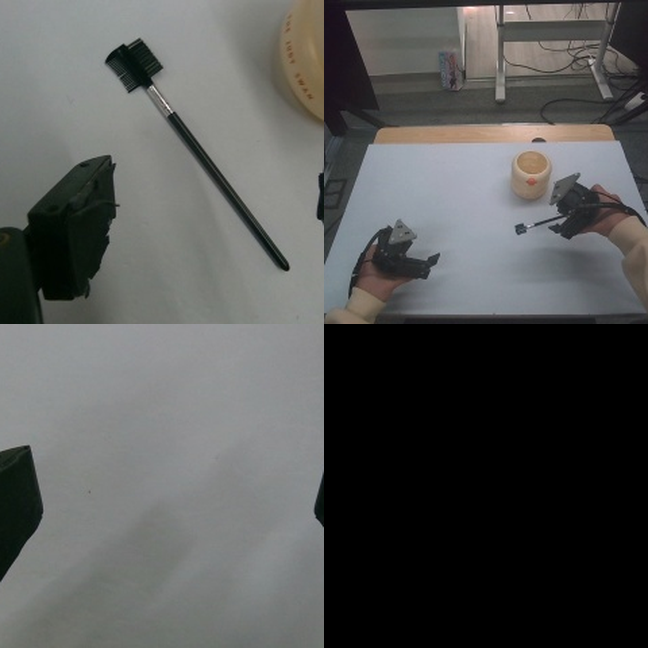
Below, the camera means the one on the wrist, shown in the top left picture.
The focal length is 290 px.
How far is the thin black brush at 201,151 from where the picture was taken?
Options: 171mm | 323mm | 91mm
171mm
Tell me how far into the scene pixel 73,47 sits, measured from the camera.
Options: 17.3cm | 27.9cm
17.3cm
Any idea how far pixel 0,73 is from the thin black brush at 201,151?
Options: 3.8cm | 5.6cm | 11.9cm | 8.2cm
11.9cm
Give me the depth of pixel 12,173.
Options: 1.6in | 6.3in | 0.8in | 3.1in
6.3in
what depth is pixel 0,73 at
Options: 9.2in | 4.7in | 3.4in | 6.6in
6.6in
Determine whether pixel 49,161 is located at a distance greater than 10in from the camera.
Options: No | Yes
No
